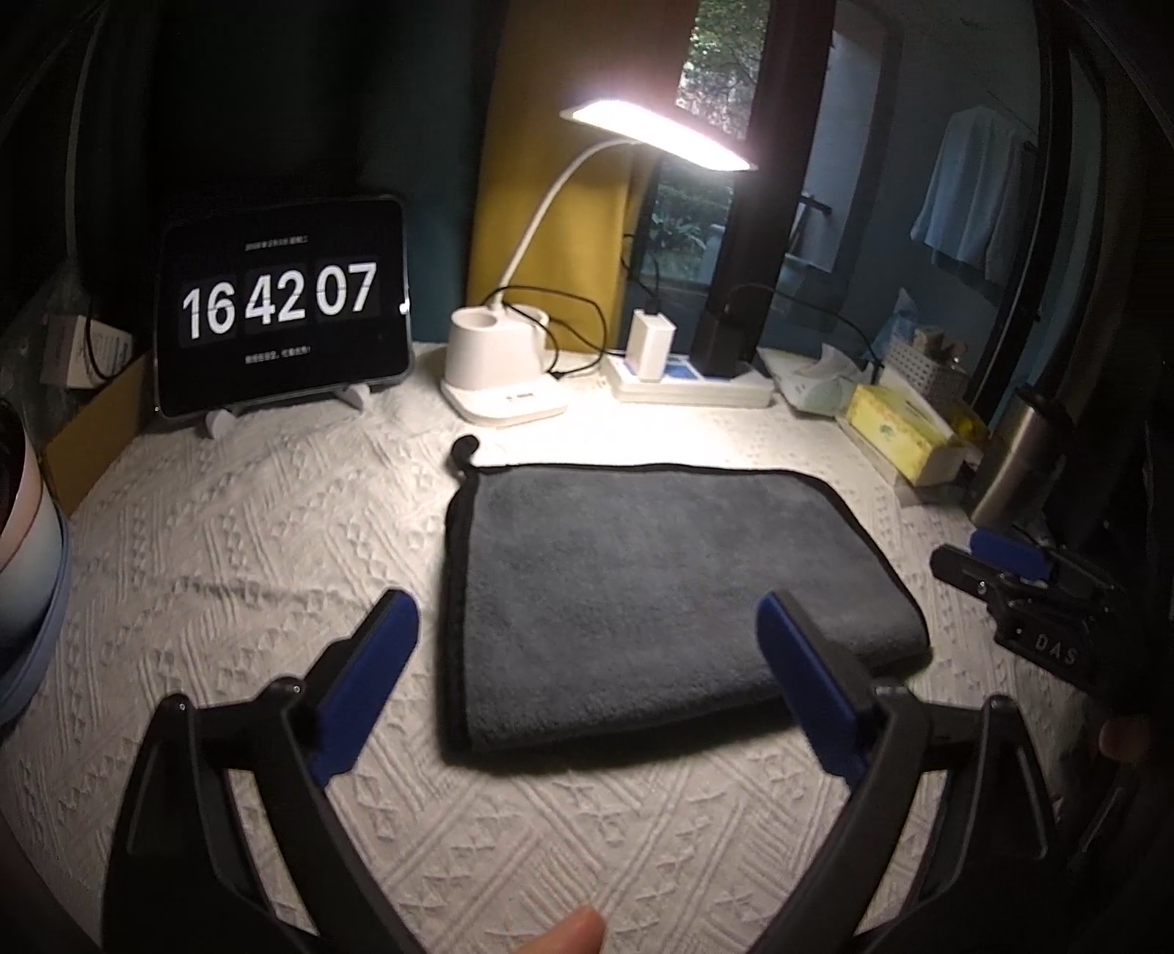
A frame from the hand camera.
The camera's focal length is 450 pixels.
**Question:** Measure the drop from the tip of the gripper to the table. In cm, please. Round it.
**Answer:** roughly 9 cm

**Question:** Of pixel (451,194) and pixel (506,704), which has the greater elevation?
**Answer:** pixel (451,194)

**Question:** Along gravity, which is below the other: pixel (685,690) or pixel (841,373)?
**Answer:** pixel (685,690)

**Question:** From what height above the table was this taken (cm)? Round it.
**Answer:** roughly 20 cm

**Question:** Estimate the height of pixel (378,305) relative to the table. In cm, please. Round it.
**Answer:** roughly 7 cm

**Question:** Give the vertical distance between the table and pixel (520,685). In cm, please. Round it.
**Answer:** roughly 2 cm

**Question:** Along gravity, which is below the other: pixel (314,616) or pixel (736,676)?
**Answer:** pixel (314,616)

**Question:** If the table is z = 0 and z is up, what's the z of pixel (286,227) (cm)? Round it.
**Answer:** roughly 15 cm

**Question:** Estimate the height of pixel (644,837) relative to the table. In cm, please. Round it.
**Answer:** roughly 0 cm

